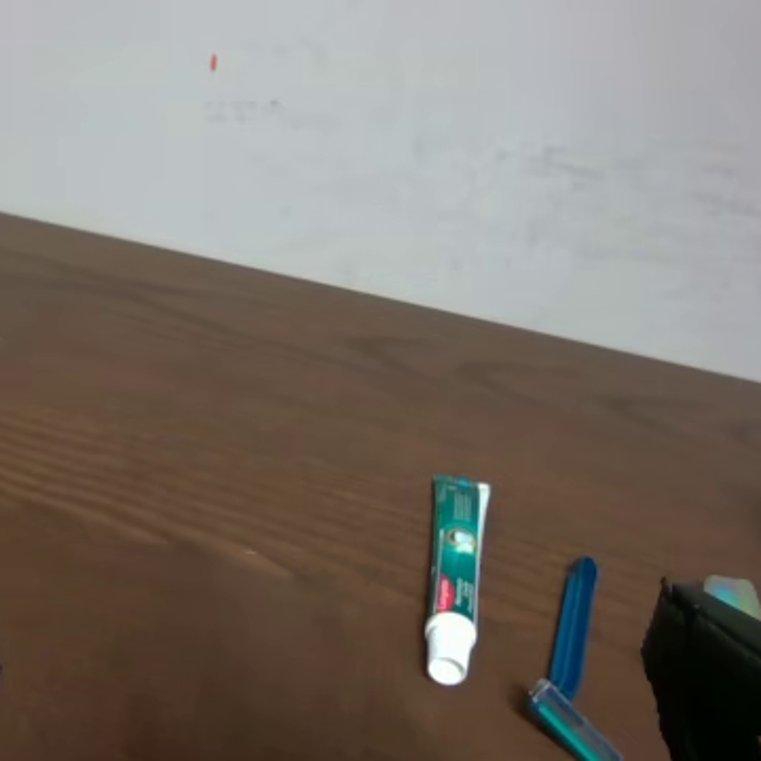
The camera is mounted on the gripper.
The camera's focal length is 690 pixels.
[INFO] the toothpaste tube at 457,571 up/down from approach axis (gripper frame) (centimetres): down by 14.6
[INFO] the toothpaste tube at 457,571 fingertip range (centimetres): 23.8
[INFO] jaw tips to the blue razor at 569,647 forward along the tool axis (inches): 6.1
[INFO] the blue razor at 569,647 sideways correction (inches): right by 4.7
